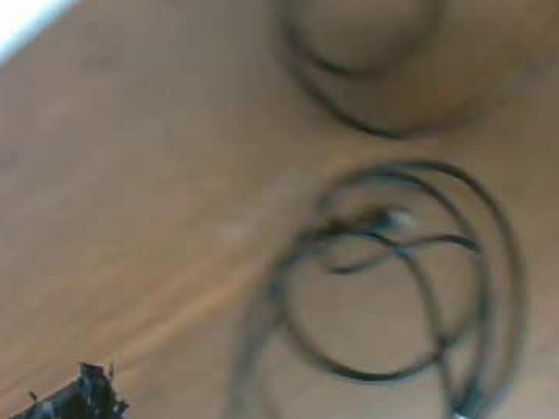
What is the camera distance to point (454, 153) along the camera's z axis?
36.1cm

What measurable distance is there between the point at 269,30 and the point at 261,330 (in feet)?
0.82

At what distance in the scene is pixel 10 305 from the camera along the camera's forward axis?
1.546ft

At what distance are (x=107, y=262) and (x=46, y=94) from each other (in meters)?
0.18

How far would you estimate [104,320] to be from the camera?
434 mm

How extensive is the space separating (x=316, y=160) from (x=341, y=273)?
0.09 meters

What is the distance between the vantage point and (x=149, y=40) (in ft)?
1.59

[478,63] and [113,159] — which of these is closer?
[478,63]

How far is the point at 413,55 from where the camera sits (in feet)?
1.28

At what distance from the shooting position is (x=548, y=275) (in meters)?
0.32

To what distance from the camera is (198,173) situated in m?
0.43

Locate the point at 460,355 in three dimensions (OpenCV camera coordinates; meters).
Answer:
(0.123, 0.099, 0.329)

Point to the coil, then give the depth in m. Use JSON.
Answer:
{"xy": [379, 314], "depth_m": 0.355}

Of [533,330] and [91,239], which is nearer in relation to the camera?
[533,330]

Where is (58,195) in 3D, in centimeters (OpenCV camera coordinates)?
(-19.0, -1.2, 48.0)

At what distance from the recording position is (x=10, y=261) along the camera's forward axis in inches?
18.98

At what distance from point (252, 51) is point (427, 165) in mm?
184

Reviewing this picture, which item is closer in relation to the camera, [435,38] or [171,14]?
[435,38]
